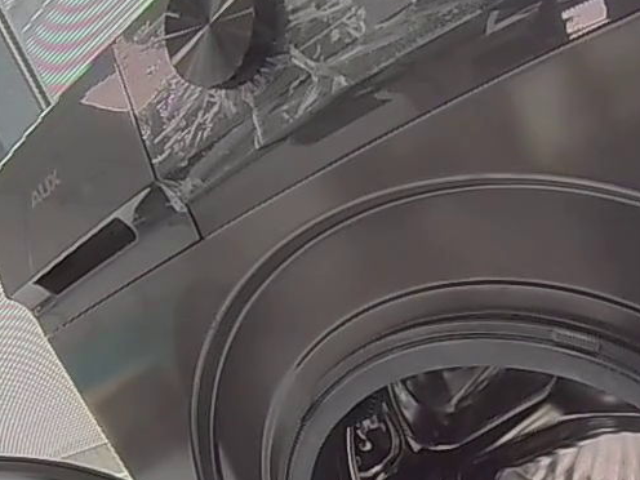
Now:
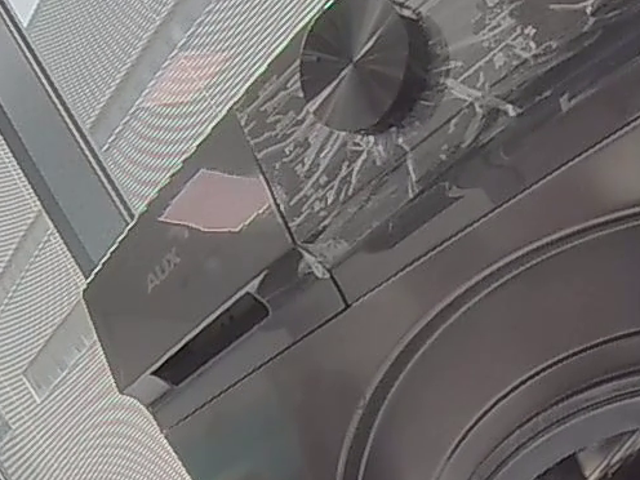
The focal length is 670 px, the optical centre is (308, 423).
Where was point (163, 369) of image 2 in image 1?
[44, 279]
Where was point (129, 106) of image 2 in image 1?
out of view
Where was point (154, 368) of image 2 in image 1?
[36, 277]
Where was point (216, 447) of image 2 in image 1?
[92, 353]
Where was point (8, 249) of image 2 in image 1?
out of view
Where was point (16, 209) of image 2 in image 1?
out of view
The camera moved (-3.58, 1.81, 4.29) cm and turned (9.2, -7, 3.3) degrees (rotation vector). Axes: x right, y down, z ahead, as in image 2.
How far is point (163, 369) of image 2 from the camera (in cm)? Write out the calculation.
Same point in image 1: (44, 279)
Lens distortion: too large to triangulate
Depth by eye ≈ 43.2 cm
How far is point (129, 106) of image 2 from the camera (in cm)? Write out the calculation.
Same point in image 1: out of view, so can't triangulate
Depth by eye ≈ 139.9 cm
